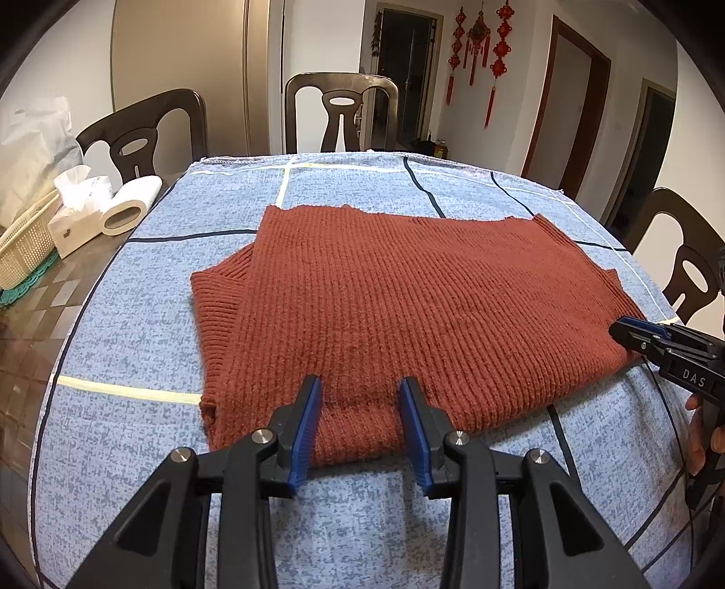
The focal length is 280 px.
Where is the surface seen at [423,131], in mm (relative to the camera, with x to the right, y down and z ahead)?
(789, -2208, 2839)

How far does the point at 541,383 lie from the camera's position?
0.392ft

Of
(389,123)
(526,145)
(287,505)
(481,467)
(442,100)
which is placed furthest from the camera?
(442,100)

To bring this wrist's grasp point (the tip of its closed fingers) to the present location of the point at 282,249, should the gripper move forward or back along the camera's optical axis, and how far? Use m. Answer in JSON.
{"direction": "forward", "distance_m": 0.049}

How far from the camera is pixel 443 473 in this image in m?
0.067

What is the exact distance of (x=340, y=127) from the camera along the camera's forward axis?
838 mm

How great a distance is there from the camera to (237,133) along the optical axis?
73.7 cm

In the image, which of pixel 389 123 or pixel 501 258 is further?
pixel 389 123

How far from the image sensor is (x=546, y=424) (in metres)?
0.123

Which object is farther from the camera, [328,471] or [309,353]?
[309,353]

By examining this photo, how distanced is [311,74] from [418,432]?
1.040 meters

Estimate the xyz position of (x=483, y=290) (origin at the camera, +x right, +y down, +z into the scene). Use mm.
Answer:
(79, -14, 165)

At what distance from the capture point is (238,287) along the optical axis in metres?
0.157

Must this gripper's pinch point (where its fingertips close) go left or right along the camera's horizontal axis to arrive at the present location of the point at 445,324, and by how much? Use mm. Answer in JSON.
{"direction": "right", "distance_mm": 47}

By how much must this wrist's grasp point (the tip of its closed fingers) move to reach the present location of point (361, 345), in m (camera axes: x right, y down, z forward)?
(0.002, -0.019, 0.005)

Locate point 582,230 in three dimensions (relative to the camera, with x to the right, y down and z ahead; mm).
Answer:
(354, -128, 322)

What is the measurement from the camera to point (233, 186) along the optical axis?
0.291 m

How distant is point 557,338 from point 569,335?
14mm

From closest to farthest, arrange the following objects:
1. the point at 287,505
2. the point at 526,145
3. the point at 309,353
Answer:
the point at 287,505 < the point at 309,353 < the point at 526,145

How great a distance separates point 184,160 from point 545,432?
2.754 ft

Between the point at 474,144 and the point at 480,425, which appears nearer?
the point at 480,425

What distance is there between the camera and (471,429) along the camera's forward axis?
11.3 centimetres

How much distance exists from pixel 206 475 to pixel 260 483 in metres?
0.017

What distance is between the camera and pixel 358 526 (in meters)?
0.090

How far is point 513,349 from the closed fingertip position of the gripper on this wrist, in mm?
85

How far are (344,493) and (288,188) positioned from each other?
30.0 cm

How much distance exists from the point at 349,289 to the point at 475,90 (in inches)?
116.53
